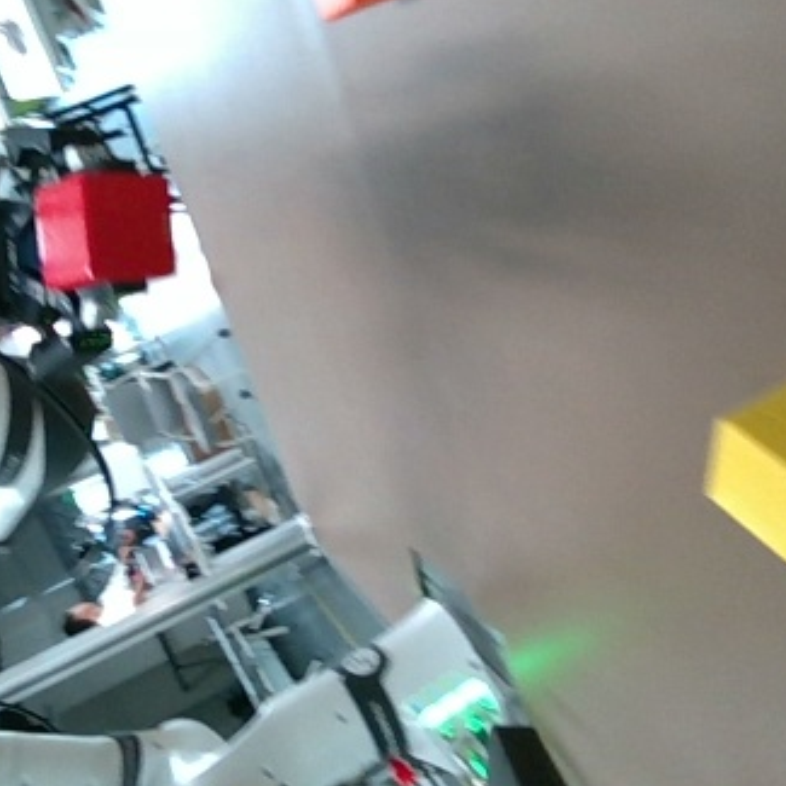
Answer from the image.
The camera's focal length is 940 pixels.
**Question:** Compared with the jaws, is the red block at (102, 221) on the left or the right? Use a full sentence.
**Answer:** Relative to my fingers, the red block at (102, 221) is on my left.

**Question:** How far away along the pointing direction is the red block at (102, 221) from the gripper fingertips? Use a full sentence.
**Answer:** Looking down the gripper's axis, the fingertips are behind the red block at (102, 221) by 12.5 inches.

